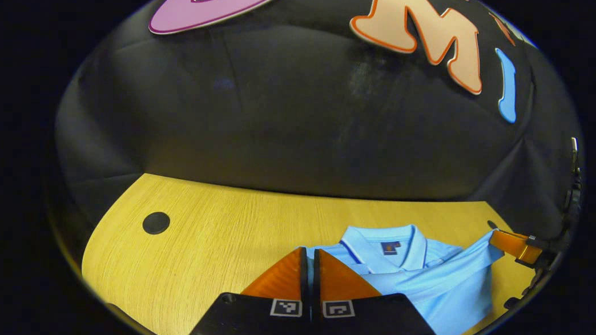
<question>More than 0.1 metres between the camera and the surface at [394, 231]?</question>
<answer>Yes</answer>
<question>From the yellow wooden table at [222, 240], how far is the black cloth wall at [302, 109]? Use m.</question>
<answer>0.235</answer>
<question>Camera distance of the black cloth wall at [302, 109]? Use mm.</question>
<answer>237</answer>
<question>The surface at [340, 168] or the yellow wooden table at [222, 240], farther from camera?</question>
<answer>surface at [340, 168]</answer>
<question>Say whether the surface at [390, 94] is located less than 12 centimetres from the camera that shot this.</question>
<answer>No</answer>
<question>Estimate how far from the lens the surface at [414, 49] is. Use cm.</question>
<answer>17.6</answer>
